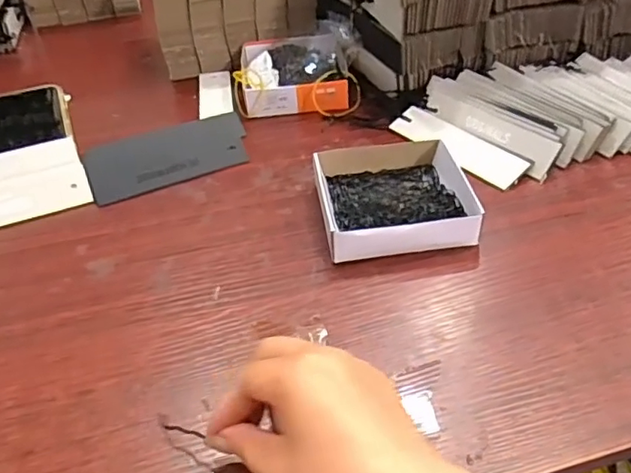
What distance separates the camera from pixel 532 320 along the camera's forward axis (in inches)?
13.18

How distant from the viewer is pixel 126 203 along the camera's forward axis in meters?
0.447

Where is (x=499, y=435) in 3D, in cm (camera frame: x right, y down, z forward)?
(9.4, 10.1, 28.6)

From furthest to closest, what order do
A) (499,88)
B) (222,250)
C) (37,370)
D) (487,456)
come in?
(499,88) > (222,250) > (37,370) > (487,456)

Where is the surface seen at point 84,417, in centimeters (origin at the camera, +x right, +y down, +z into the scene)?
(-12.3, 9.7, 30.7)

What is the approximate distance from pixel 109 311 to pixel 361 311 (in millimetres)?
161

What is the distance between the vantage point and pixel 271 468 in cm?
23.1

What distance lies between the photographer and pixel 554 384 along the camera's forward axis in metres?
0.306

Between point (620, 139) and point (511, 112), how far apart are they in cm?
8.9

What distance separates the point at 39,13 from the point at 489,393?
708 millimetres

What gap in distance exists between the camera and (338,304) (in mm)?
356

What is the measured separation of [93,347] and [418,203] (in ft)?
0.787

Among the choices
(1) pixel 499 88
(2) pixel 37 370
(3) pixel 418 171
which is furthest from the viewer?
(1) pixel 499 88

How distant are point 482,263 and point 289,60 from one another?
29.8 centimetres

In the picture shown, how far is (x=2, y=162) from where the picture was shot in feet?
1.450

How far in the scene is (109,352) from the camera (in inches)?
13.35

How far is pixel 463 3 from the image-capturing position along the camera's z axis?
1.601 feet

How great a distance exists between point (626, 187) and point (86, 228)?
40.7 cm

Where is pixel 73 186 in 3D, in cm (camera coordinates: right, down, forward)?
(-19.0, -3.9, 44.9)

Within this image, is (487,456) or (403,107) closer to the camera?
(487,456)

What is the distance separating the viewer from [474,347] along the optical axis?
32.3 cm

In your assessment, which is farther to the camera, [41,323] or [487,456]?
[41,323]

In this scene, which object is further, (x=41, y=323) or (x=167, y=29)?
(x=167, y=29)
